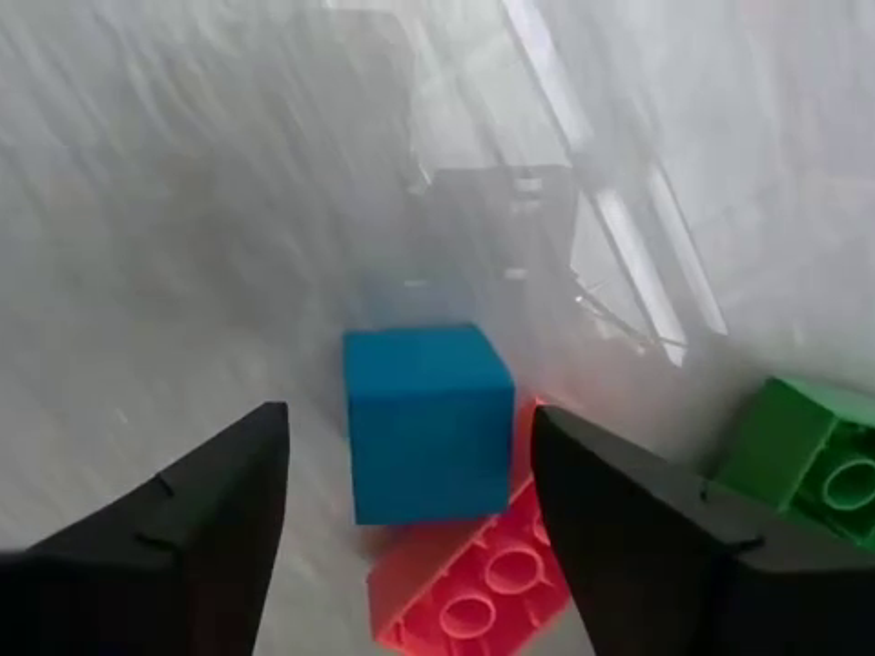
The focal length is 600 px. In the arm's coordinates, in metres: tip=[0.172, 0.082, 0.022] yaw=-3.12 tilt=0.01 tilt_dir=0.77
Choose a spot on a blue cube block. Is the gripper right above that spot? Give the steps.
Blue cube block: at (427, 420)
Where the gripper would land: (416, 430)
Offset right in the image ≈ 0.002 m
Offset up in the image ≈ 0.003 m
Image right, in the arm's axes = (cos(yaw), sin(yaw)) = (cos(-3.12), sin(-3.12)) = (-1.000, -0.022)
Image up, in the arm's axes = (-sin(yaw), cos(yaw)) = (0.022, -1.000)
Move = offset right * image right + offset up * image up = 0.002 * (-1.000, -0.022) + 0.003 * (0.022, -1.000) = (-0.002, -0.003) m
Goal = tip + move = (0.172, 0.082) + (-0.002, -0.003) = (0.170, 0.079) m
Distance to move = sqrt((-0.002)^2 + (-0.003)^2) = 0.004 m
Lined up (within 0.02 m)? 0.004 < 0.02, so yes
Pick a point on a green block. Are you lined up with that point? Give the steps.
Green block: at (854, 463)
Where the gripper would land: (416, 430)
Offset right in the image ≈ 0.095 m
Offset up in the image ≈ -0.015 m
Image right, in the arm's axes = (cos(yaw), sin(yaw)) = (cos(-3.12), sin(-3.12)) = (-1.000, -0.022)
Image up, in the arm's axes = (-sin(yaw), cos(yaw)) = (0.022, -1.000)
Move = offset right * image right + offset up * image up = 0.095 * (-1.000, -0.022) + (-0.015) * (0.022, -1.000) = (-0.095, 0.013) m
Goal = tip + move = (0.172, 0.082) + (-0.095, 0.013) = (0.077, 0.095) m
Distance to move = sqrt((-0.095)^2 + 0.013^2) = 0.096 m
Lined up (within 0.02 m)? 0.096 >= 0.02, so no
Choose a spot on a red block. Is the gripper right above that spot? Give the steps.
Red block: at (480, 584)
Where the gripper would land: (416, 430)
Offset right in the image ≈ 0.017 m
Offset up in the image ≈ -0.045 m
Image right, in the arm's axes = (cos(yaw), sin(yaw)) = (cos(-3.12), sin(-3.12)) = (-1.000, -0.022)
Image up, in the arm's axes = (-sin(yaw), cos(yaw)) = (0.022, -1.000)
Move = offset right * image right + offset up * image up = 0.017 * (-1.000, -0.022) + (-0.045) * (0.022, -1.000) = (-0.018, 0.045) m
Goal = tip + move = (0.172, 0.082) + (-0.018, 0.045) = (0.154, 0.127) m
Distance to move = sqrt((-0.018)^2 + 0.045^2) = 0.048 m
Lined up (within 0.02 m)? 0.048 >= 0.02, so no
